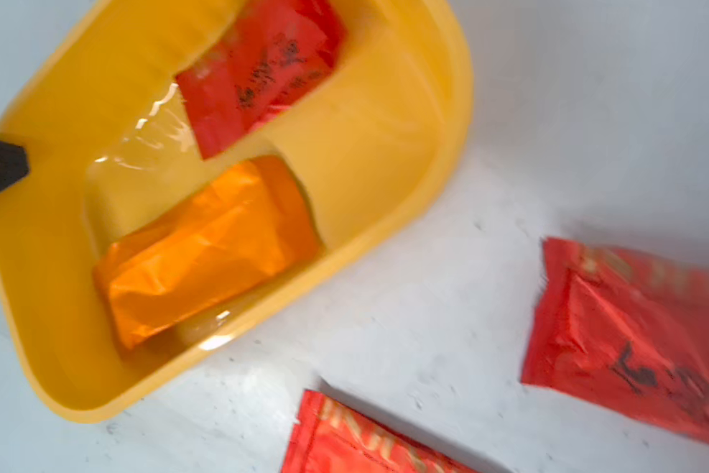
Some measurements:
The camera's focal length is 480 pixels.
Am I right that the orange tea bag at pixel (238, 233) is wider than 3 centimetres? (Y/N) Y
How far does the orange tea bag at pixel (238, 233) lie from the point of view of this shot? I'd say 24 centimetres.
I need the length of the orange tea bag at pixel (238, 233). Somewhere around 12 centimetres.
